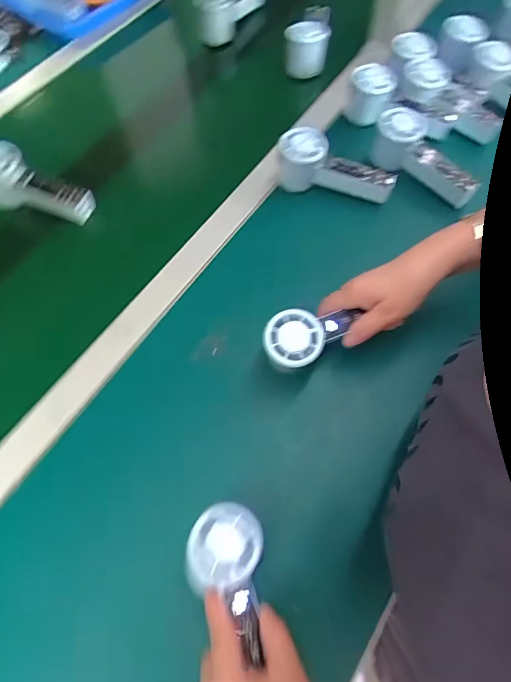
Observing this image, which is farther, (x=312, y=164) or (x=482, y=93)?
(x=482, y=93)

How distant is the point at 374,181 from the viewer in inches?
22.64

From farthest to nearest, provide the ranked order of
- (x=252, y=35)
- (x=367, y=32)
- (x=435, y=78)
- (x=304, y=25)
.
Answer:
(x=367, y=32) → (x=252, y=35) → (x=304, y=25) → (x=435, y=78)

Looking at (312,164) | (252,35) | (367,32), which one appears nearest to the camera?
(312,164)

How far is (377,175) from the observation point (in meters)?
0.571

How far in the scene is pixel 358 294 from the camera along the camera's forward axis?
44.2 centimetres

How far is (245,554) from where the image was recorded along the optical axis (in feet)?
1.135

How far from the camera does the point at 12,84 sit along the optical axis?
0.746m

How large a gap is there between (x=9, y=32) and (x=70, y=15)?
112mm

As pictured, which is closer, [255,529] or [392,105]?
[255,529]

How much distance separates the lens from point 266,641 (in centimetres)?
31.1

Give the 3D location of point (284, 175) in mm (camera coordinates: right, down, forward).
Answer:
(39, -228, 601)

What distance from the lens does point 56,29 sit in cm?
78.1

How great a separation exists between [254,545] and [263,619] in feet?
0.166

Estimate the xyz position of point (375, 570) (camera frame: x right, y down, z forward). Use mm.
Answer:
(116, 222, 420)

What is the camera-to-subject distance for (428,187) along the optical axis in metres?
0.608

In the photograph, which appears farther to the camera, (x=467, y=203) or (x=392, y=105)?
(x=392, y=105)

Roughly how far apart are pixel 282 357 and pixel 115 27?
806 mm

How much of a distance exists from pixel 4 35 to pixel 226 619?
96.5 cm

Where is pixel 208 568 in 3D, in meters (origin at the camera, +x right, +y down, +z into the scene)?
(-0.036, 0.176, 0.337)

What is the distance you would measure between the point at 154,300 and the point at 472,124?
1.725ft

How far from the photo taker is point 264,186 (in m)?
0.612

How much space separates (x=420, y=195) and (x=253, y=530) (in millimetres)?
484
